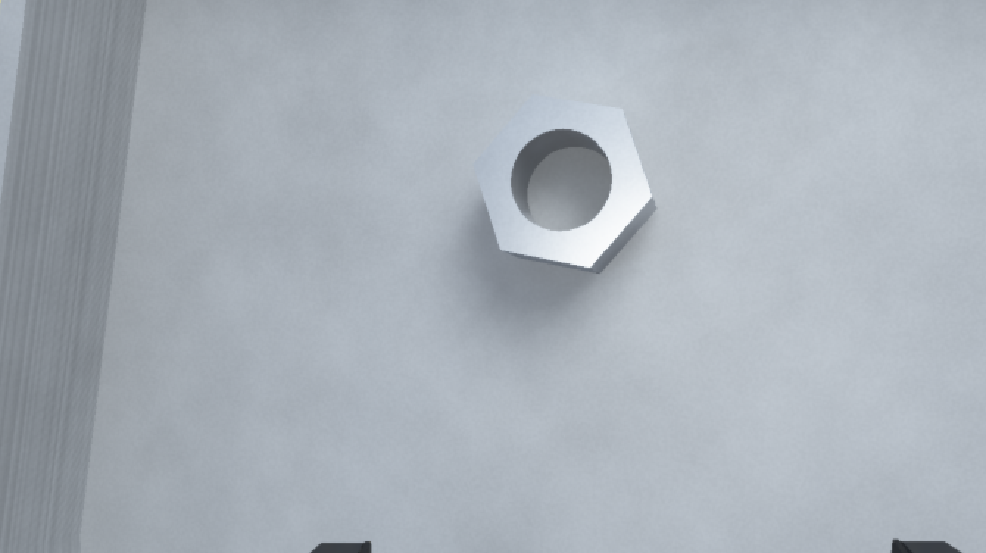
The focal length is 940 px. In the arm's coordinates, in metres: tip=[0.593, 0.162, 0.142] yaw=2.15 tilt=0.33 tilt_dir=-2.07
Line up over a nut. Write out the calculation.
Nut: at (524, 155)
Going straight down, the gripper lands at: (659, 480)
Error right in the image ≈ -0.032 m
Error up in the image ≈ 0.082 m
Image right, in the arm's axes = (cos(yaw), sin(yaw)) = (cos(2.15), sin(2.15)) = (-0.547, 0.837)
Image up, in the arm's axes = (-sin(yaw), cos(yaw)) = (-0.837, -0.547)
Move = error right × image right + error up × image up = -0.032 × (-0.547, 0.837) + 0.082 × (-0.837, -0.547) = (-0.051, -0.072) m
New position = tip + move = (0.593, 0.162) + (-0.051, -0.072) = (0.542, 0.090) m
Distance to move = √((-0.051)² + (-0.072)²) = 0.088 m
Lined up to begin with (within 0.02 m)? 0.088 ≥ 0.02, so no
